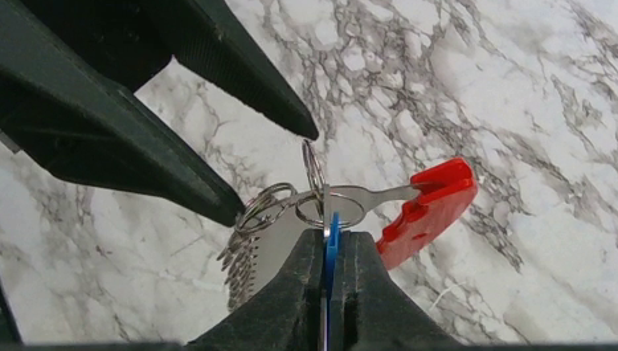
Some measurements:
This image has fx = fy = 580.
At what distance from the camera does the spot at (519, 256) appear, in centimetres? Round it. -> 49 cm.
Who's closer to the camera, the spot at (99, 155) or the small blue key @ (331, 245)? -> The small blue key @ (331, 245).
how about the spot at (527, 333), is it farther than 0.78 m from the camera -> Nope.
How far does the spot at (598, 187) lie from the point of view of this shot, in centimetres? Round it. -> 52 cm.
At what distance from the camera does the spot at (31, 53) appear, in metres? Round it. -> 0.14 m.
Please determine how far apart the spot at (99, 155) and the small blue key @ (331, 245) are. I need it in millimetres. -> 92 mm.
